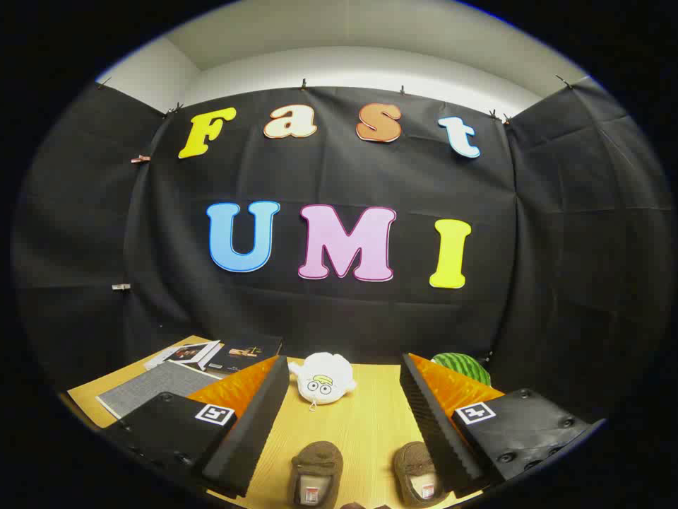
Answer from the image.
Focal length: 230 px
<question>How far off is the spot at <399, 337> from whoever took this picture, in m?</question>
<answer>0.850 meters</answer>
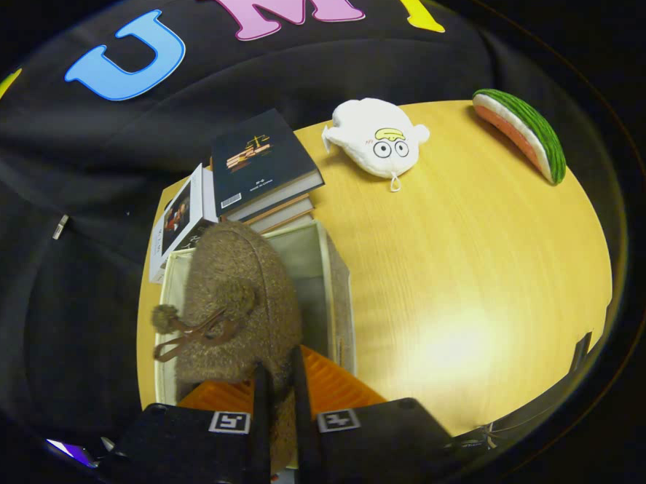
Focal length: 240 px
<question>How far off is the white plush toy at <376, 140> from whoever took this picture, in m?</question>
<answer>0.361 meters</answer>
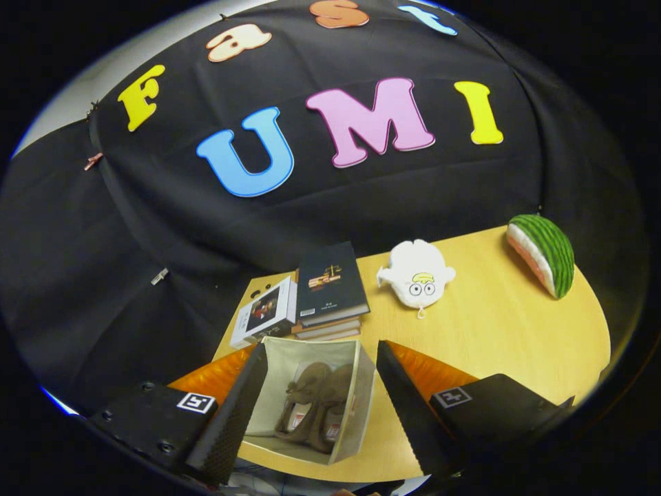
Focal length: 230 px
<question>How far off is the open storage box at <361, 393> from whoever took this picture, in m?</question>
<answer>0.301 meters</answer>
